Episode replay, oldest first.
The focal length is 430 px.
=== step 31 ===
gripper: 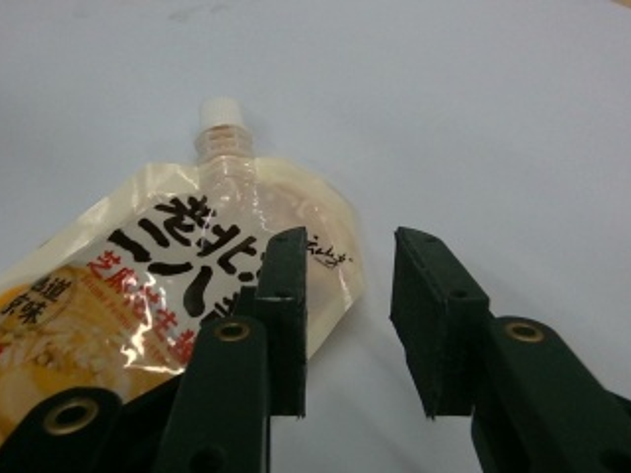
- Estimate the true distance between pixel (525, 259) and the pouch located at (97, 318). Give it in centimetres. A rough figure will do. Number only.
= 14
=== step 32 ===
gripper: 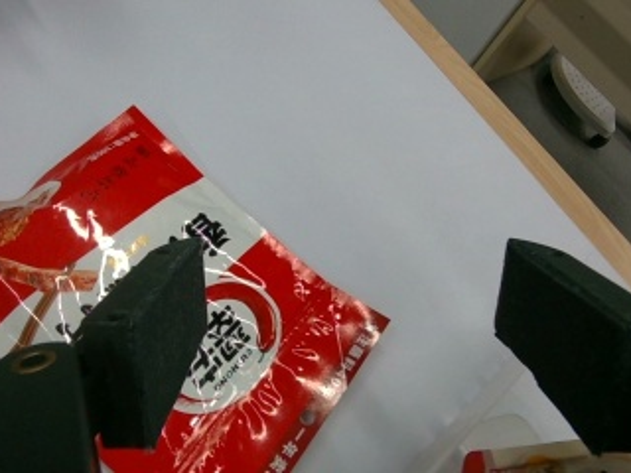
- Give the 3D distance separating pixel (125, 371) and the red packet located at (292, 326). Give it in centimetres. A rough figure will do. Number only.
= 20
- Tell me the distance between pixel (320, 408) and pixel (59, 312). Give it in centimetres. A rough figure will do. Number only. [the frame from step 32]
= 15
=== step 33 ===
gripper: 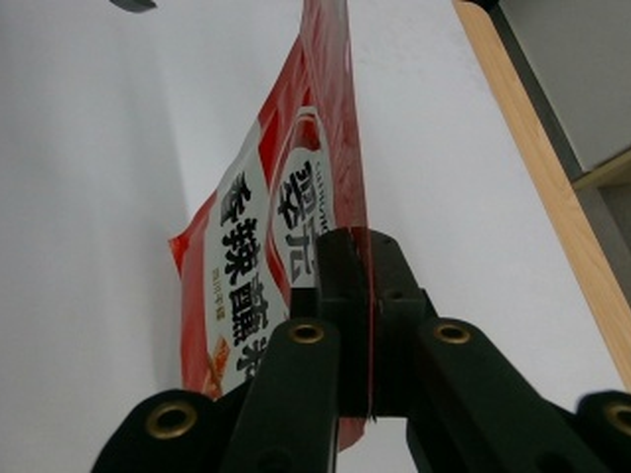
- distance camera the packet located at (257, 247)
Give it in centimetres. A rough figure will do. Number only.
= 18
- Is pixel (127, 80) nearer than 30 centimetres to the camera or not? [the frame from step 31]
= yes
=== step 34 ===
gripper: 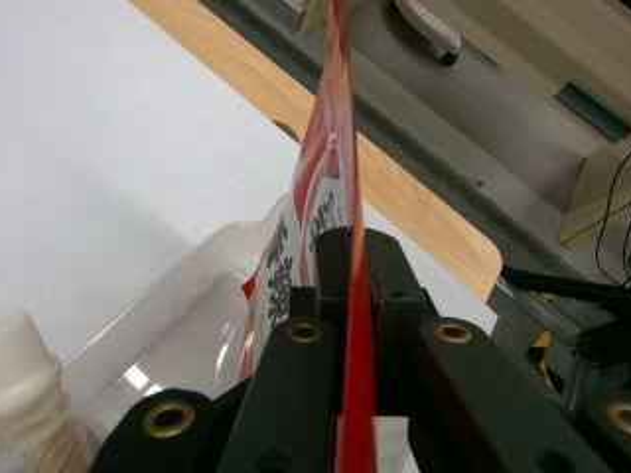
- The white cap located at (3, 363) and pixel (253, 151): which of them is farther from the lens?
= pixel (253, 151)
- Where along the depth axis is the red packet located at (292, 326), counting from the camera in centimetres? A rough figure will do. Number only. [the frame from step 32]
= 26
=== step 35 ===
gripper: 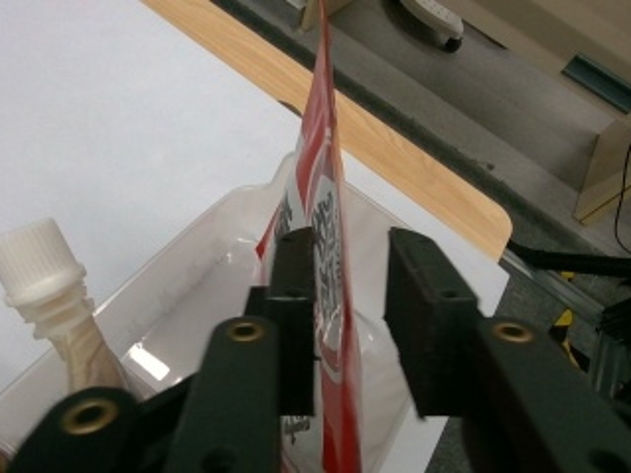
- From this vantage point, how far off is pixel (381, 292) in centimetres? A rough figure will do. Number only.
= 29
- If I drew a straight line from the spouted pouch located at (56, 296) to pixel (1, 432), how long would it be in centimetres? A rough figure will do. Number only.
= 13
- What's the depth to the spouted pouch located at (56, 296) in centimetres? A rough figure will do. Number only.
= 10
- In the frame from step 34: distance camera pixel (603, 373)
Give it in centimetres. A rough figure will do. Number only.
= 121
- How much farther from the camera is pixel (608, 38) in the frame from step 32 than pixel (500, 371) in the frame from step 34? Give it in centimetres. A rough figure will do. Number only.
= 112
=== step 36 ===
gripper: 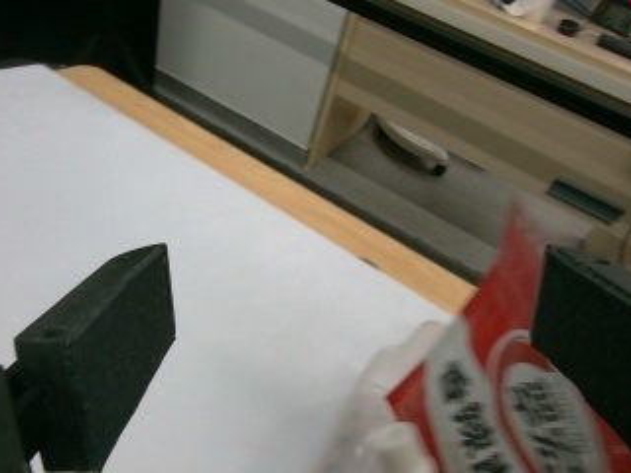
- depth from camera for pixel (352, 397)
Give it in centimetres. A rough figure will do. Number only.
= 35
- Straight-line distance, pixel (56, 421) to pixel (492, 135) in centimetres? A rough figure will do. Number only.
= 144
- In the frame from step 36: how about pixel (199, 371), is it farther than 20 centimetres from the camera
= yes
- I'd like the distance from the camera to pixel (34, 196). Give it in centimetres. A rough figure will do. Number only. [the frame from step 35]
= 28
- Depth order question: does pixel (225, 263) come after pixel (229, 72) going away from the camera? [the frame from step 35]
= no
